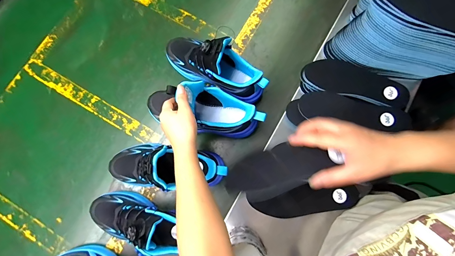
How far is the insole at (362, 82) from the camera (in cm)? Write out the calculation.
Edge pixels: (300, 73), (409, 92)
Physical size parallel to the image plane ≈ 23.6 cm
Size in pixels = sqrt((409 - 300)^2 + (92 - 73)^2) = 111 px
Focal length ≈ 240 px
Depth = focal length * physical size / size in pixels = 240 * 23.6 / 111 = 51.0 cm
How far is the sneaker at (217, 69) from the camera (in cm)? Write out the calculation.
Edge pixels: (168, 42), (269, 82)
Physical size parallel to the image plane ≈ 23.4 cm
Size in pixels = sqrt((269 - 168)^2 + (82 - 42)^2) = 109 px
Depth = focal length * physical size / size in pixels = 240 * 23.4 / 109 = 51.5 cm
